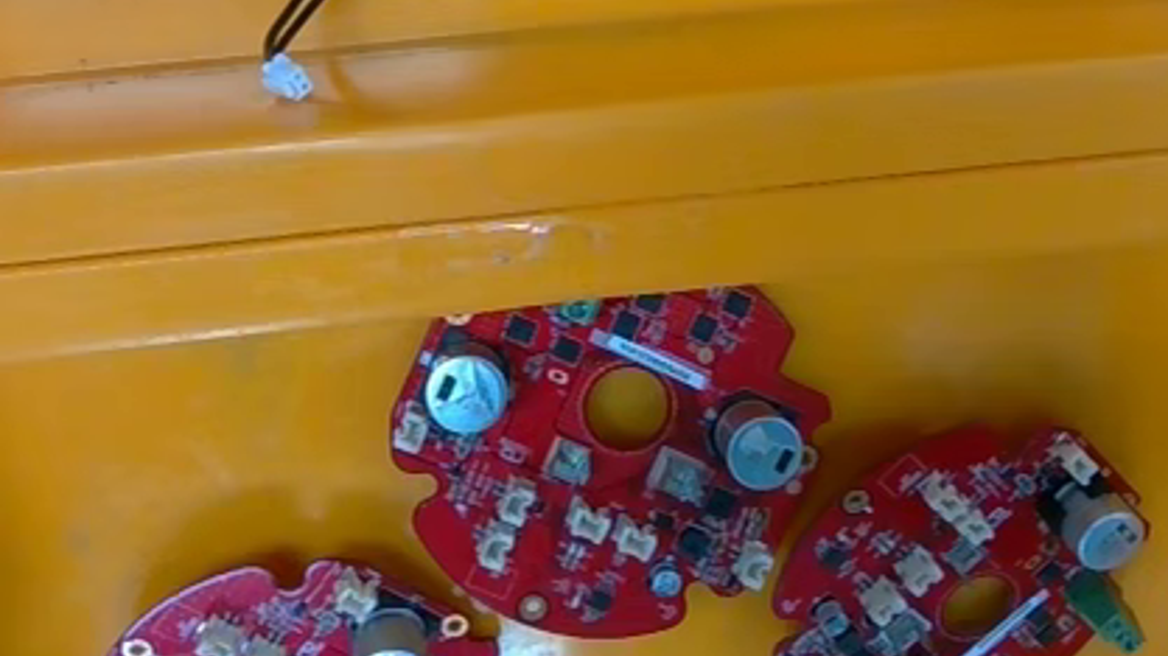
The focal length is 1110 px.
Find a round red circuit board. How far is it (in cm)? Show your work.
Location: (973, 567)
Edges: (777, 655), (1137, 498)
Apparent span = sqrt((1137 - 777)^2 + (655 - 498)^2) = 393 px
Real span ≈ 9.0 cm
Distance = focal length * real span / apparent span = 1110 * 9.0 / 393 = 25.4 cm
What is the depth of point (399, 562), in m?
0.255
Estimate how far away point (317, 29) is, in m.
0.216
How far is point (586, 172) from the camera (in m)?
0.164
